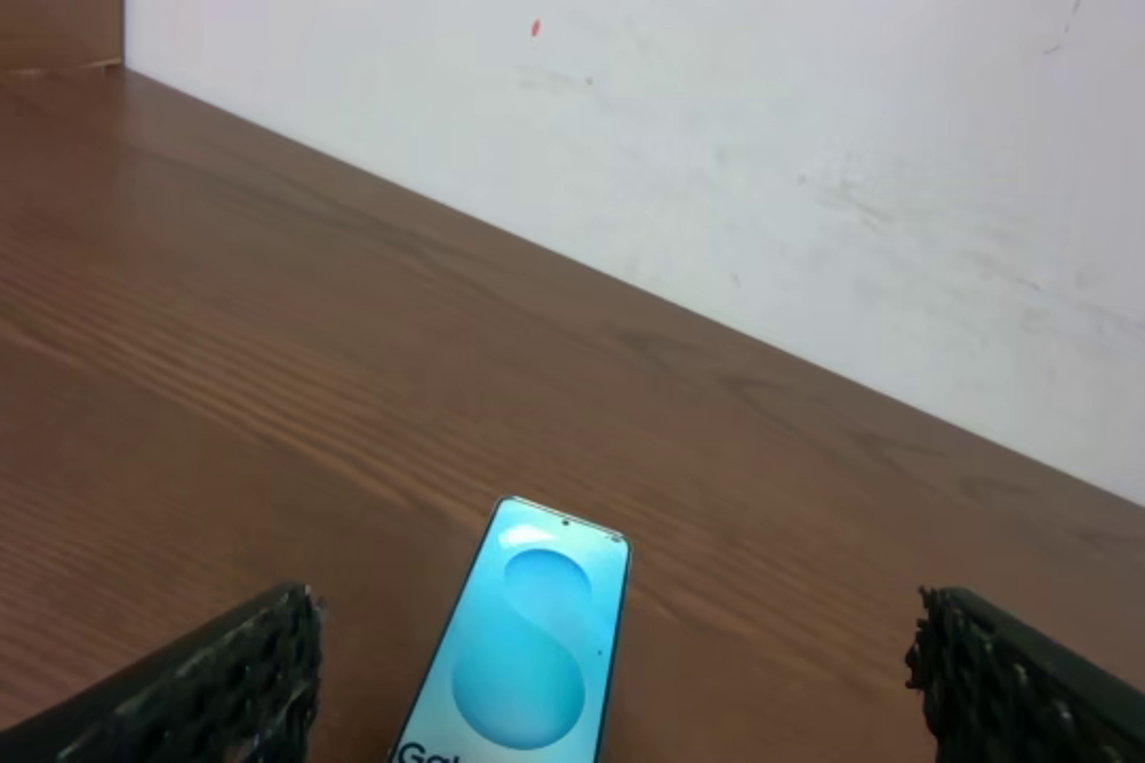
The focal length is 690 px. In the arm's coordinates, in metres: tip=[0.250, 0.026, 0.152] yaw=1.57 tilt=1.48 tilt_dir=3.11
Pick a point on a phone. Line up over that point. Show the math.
Phone: at (509, 706)
Where the gripper would land: below the picture
Gap right in the picture: about 0.019 m
Gap up in the picture: about 0.086 m
Picture right, in the arm's axes = (cos(yaw), sin(yaw)) = (cos(1.57), sin(1.57)) = (0.001, 1.000)
Picture up, in the arm's axes = (-sin(yaw), cos(yaw)) = (-1.000, 0.001)
Move = gap right * picture right + gap up * picture up = 0.019 * (0.001, 1.000) + 0.086 * (-1.000, 0.001) = (-0.086, 0.019) m
Goal = tip + move = (0.250, 0.026) + (-0.086, 0.019) = (0.164, 0.045) m
Length of the move = sqrt((-0.086)^2 + 0.019^2) = 0.088 m
Lined up before moving (within 0.02 m)? 0.088 >= 0.02, so no
